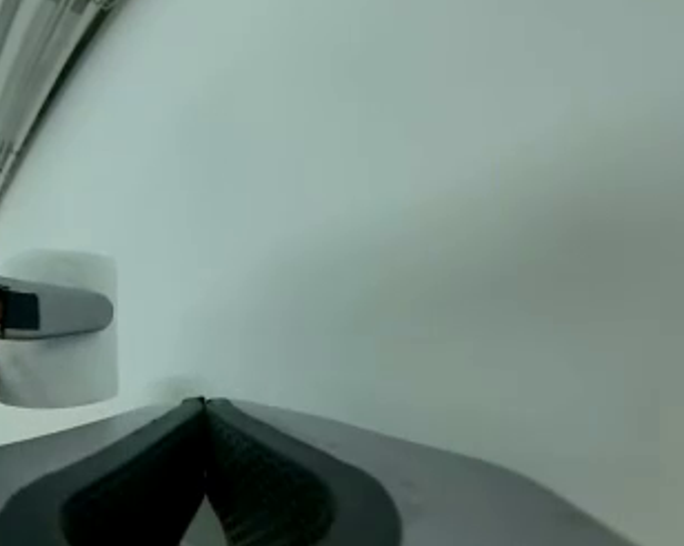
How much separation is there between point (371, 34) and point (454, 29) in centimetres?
7.1

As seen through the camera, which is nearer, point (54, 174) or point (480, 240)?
point (480, 240)

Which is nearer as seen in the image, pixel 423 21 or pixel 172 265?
pixel 423 21

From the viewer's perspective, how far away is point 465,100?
0.701 feet

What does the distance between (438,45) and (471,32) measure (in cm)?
2.6

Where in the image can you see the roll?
[61, 367]

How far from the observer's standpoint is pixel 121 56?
0.676 metres

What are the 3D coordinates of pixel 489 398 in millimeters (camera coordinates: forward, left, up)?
(184, -80, -65)

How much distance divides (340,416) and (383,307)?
0.074 m

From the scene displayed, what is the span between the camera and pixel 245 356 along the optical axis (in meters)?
0.263

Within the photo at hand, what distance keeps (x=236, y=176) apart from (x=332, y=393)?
21.3 centimetres

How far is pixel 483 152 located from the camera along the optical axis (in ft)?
0.674

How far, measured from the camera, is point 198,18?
45.3 cm

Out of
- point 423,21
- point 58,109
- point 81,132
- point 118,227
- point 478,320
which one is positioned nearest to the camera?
point 478,320

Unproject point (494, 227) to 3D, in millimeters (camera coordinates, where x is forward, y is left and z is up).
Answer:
(197, -86, 23)

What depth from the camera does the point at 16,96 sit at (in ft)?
3.925

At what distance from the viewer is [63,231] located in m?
0.585

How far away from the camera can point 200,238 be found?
317 millimetres
